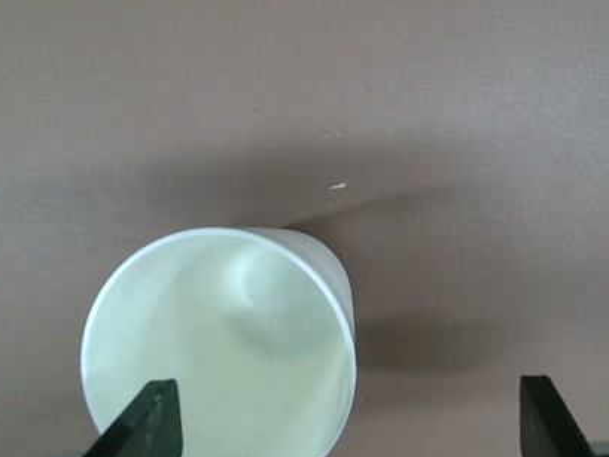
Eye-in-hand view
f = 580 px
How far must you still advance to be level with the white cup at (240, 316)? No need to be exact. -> 3 inches
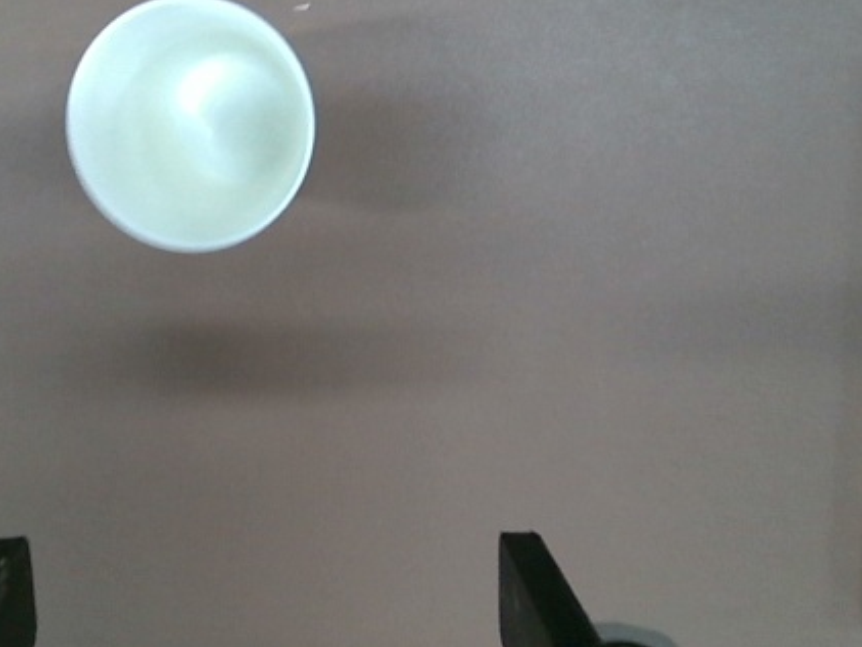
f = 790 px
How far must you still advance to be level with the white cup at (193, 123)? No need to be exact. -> 7 inches
